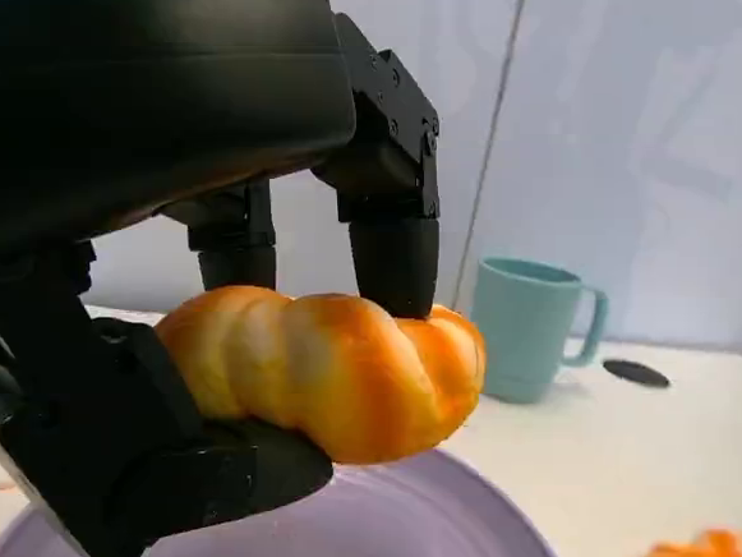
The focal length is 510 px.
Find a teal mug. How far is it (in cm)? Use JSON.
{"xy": [525, 302], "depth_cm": 35.1}
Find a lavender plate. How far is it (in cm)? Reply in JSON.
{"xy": [420, 516], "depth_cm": 22.2}
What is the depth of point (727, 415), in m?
0.40
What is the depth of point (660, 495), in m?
0.28
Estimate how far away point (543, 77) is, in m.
0.45
